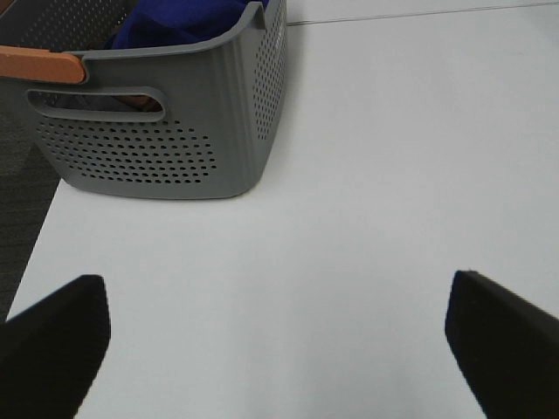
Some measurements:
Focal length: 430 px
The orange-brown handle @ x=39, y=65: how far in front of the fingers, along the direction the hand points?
Something like 23.9cm.
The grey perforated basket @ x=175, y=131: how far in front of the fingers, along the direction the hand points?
Something like 27.2cm.
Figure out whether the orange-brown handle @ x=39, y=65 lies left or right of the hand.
Left, that's it.
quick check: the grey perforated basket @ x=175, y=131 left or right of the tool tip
My answer: left.
